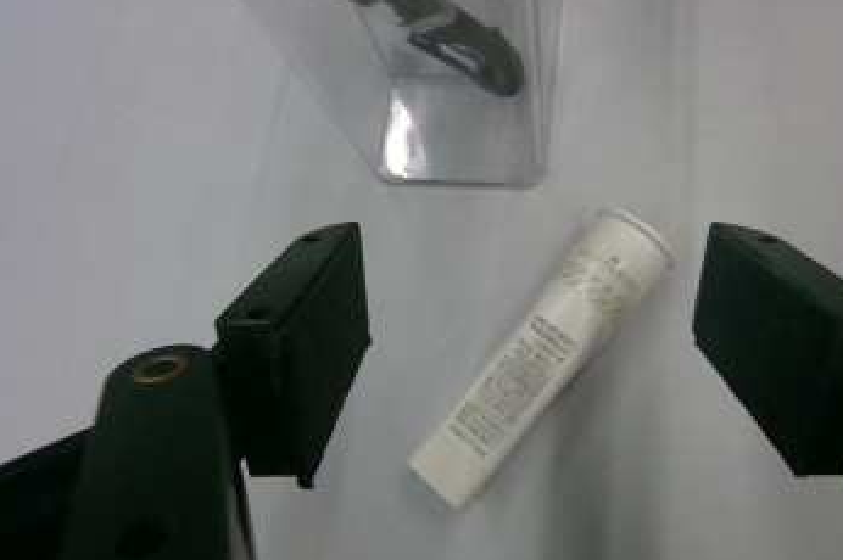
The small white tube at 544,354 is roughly 2.0 centimetres across.
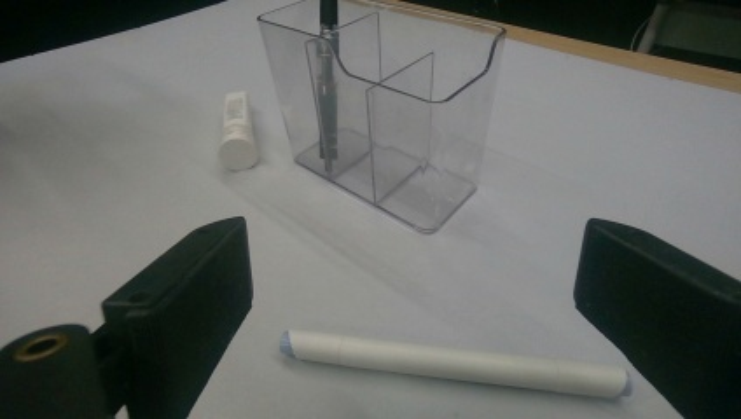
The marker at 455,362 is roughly 1.2 centimetres across.
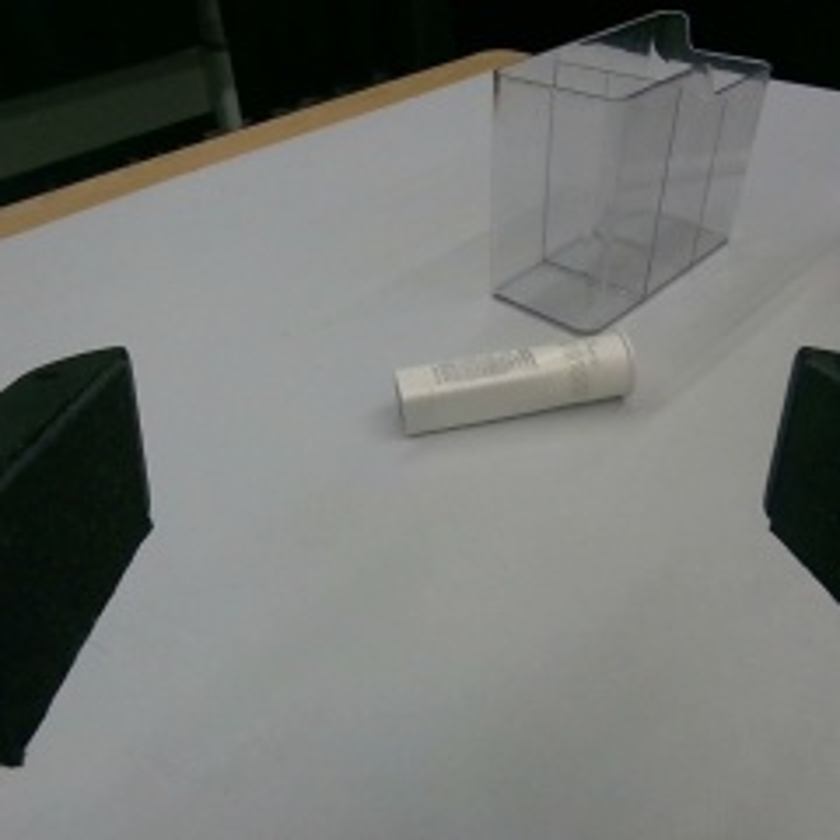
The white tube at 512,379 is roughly 2.4 centimetres across.
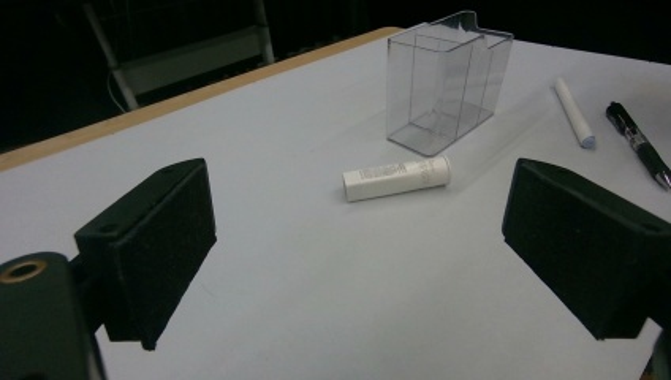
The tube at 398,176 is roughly 2.4 centimetres across.
